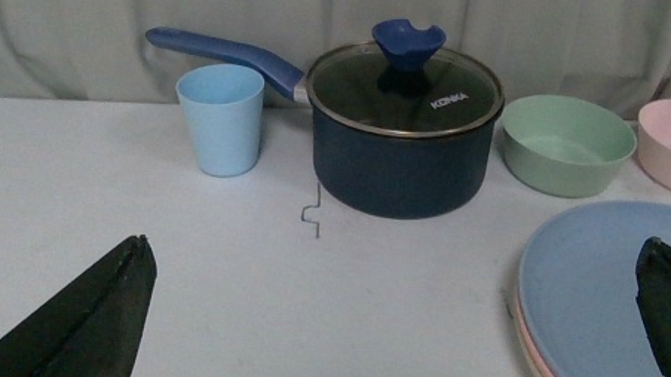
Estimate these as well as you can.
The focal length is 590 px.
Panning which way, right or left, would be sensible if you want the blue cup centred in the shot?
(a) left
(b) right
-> (a)
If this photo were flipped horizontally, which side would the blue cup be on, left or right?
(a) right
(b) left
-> (a)
